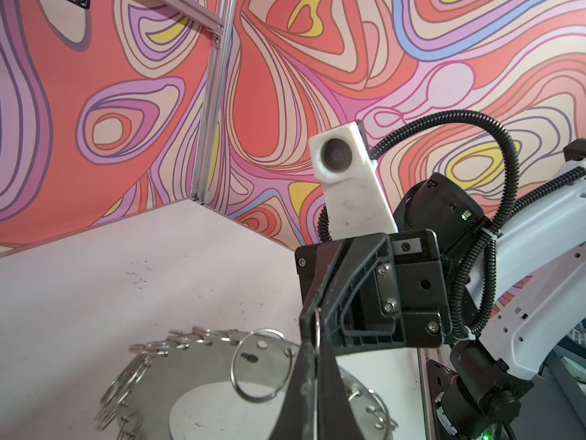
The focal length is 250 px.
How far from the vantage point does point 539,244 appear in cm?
23.7

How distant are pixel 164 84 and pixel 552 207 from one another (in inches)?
29.44

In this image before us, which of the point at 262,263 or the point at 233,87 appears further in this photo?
the point at 233,87

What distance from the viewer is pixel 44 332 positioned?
35.9 cm

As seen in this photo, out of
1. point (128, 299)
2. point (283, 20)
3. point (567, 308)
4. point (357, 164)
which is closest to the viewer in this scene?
point (357, 164)

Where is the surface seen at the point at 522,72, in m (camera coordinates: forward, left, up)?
(0.456, -0.465, 0.280)

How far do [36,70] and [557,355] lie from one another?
3.857 ft

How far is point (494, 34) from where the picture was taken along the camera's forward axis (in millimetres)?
457

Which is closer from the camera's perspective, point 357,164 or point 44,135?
point 357,164

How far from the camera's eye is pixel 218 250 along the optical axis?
1.997 ft

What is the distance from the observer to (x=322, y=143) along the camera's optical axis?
0.173 metres

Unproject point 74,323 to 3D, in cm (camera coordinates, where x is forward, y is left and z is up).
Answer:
(37.7, 30.6, -13.6)

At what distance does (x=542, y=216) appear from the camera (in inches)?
9.22

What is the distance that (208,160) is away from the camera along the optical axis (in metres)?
0.808

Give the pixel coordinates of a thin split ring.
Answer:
(317, 327)

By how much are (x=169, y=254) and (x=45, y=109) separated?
0.998 ft

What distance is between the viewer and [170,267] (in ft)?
1.697

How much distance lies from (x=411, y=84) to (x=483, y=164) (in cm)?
23.6
